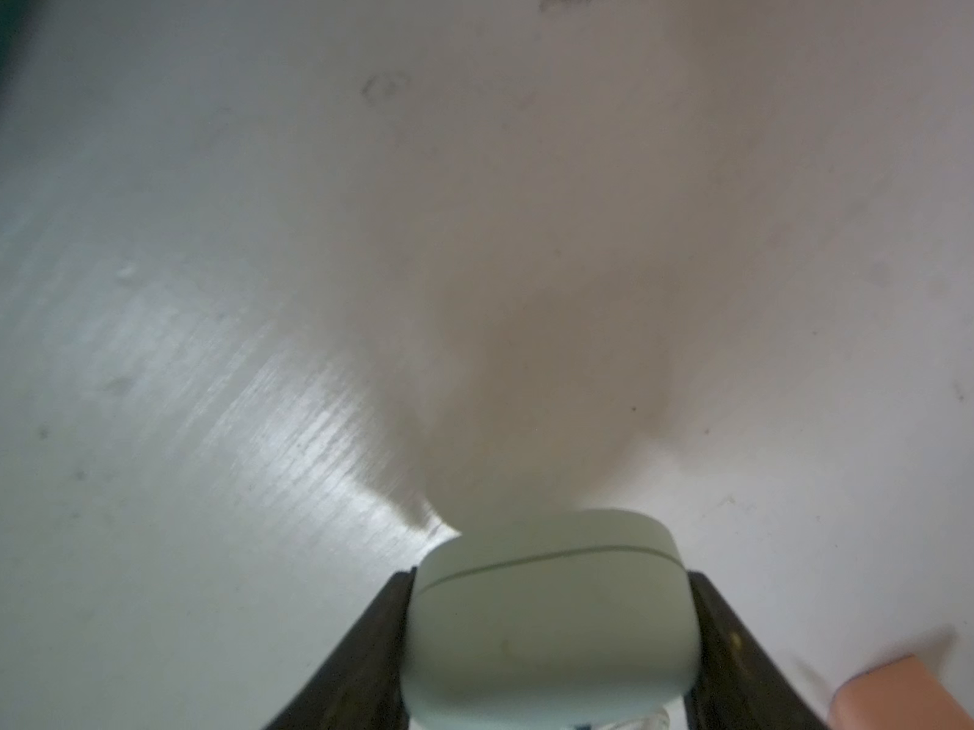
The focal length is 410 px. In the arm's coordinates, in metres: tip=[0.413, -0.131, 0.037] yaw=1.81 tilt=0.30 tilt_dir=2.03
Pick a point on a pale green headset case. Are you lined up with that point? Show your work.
Pale green headset case: pixel (549, 632)
Going straight down, the gripper lands at: (549, 593)
Error right in the picture ≈ -0.005 m
Error up in the picture ≈ 0.014 m (measured in the arm's xy plane; from this camera angle, the point appears below the landing spot)
Picture right, in the arm's axes = (cos(yaw), sin(yaw)) = (cos(1.81), sin(1.81)) = (-0.237, 0.972)
Picture up, in the arm's axes = (-sin(yaw), cos(yaw)) = (-0.972, -0.237)
Move = error right × picture right + error up × picture up = -0.005 × (-0.237, 0.972) + 0.014 × (-0.972, -0.237) = (-0.012, -0.008) m
Target = tip + move = (0.413, -0.131) + (-0.012, -0.008) = (0.401, -0.139) m
Distance to move = √((-0.012)² + (-0.008)²) = 0.014 m
Lined up (within 0.02 m)? 0.014 < 0.02, so yes
